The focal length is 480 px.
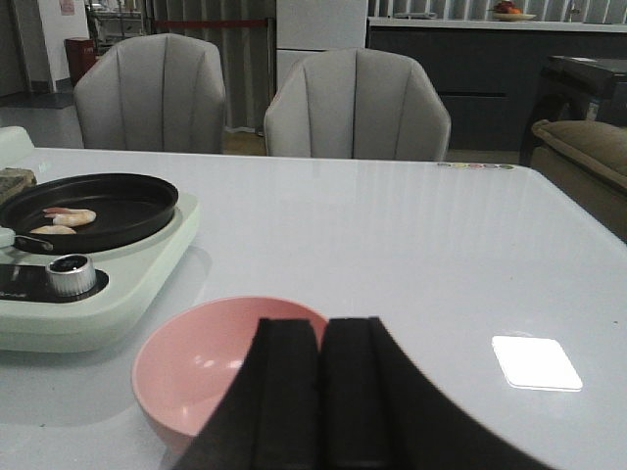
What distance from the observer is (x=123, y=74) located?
156.2 cm

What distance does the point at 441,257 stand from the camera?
1.851 ft

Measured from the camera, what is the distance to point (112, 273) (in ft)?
1.309

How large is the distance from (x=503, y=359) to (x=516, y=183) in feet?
1.580

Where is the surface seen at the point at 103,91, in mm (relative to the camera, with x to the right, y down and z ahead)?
(-656, -418, 1539)

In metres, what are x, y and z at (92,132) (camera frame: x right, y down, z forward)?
(-0.694, -0.289, 1.546)

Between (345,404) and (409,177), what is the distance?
0.764 metres

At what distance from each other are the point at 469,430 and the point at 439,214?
627mm

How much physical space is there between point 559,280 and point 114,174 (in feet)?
1.671

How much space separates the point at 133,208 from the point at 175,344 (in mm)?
244

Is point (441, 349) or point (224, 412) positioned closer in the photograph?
point (224, 412)

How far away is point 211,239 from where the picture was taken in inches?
23.35

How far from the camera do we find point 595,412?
0.349 m

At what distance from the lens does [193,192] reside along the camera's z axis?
737 millimetres

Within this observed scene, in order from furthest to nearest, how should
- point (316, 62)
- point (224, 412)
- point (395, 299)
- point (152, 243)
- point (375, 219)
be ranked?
point (316, 62) → point (375, 219) → point (395, 299) → point (152, 243) → point (224, 412)

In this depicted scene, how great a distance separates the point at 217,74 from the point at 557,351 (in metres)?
1.332

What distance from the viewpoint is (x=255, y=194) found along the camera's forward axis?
0.738 metres

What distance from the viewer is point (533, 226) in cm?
64.8

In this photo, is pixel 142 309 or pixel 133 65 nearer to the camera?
pixel 142 309

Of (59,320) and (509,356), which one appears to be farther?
(509,356)

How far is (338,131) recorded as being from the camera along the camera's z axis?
1322mm

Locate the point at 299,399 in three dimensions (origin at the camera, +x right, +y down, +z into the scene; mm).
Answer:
(-2, 30, 83)

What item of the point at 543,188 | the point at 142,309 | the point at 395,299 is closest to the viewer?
the point at 142,309
